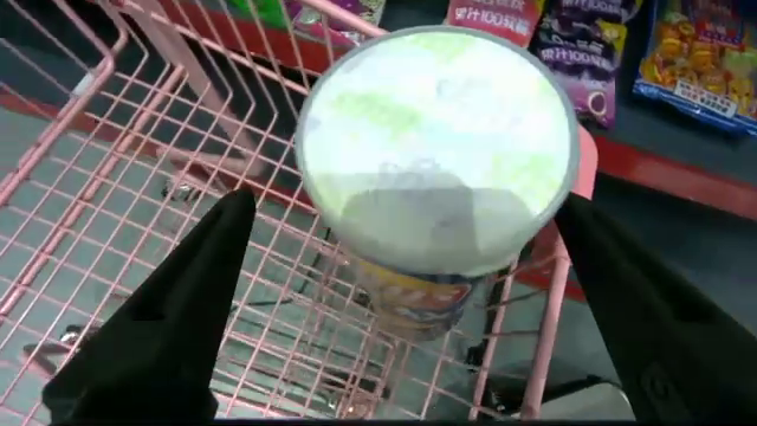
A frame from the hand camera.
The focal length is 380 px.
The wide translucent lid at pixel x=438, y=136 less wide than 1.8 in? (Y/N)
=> N
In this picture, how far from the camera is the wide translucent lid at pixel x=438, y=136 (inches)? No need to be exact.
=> 4 in
